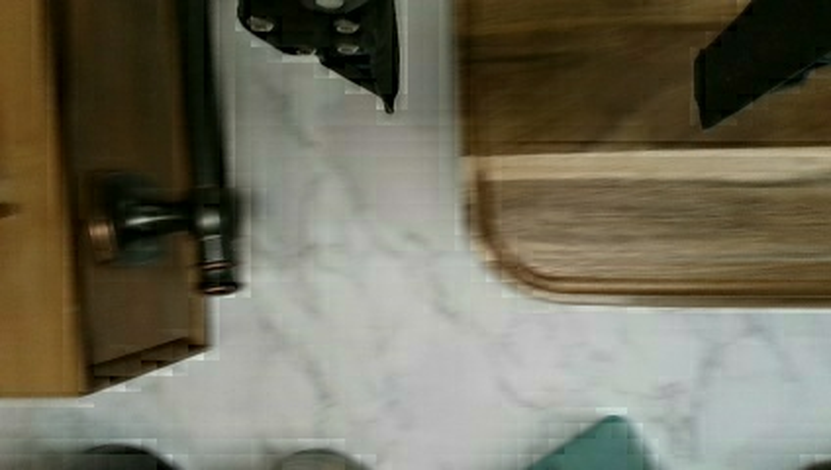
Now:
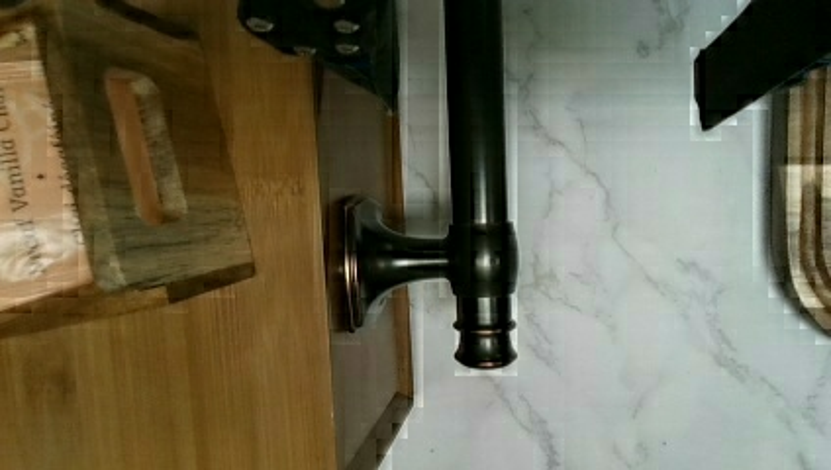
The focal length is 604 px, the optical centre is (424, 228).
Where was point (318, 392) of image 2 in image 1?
[61, 297]
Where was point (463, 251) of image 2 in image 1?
[194, 207]
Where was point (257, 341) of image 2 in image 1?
[21, 262]
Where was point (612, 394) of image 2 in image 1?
[362, 339]
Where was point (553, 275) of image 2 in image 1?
[314, 247]
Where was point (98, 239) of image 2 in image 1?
out of view
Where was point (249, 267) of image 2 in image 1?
[14, 208]
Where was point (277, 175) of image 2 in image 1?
[35, 144]
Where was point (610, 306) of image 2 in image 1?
[358, 269]
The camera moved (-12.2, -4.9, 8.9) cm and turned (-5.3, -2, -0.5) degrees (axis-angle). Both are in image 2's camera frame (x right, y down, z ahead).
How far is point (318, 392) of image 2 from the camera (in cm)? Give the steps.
Same point in image 1: (61, 297)
Lens distortion: small
With the camera's turn undone = (61, 297) rotated by (5.3, 2, 0.5) degrees = (91, 237)
Parallax in x = 91 - 318 = -227 px
Pixels from centre = 91 - 424 = -333 px
Depth = (focal length · move right - pixels from centre · move ahead) / parallax = (604 · (-12.2) - (-333) · 8.9) / (-227) = (-7368.8 - (-2963.7)) / (-227) = -4405.1 / (-227) = 19.4 cm
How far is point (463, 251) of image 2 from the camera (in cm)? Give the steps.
Same point in image 1: (194, 207)
Lens distortion: small
With the camera's turn undone = (194, 207) rotated by (5.3, 2, 0.5) degrees = (217, 149)
Parallax in x = 217 - 463 = -246 px
Pixels from centre = 217 - 424 = -207 px
Depth = (focal length · move right - pixels from centre · move ahead) / parallax = (604 · (-12.2) - (-207) · 8.9) / (-246) = (-7368.8 - (-1842.3)) / (-246) = -5526.5 / (-246) = 22.5 cm
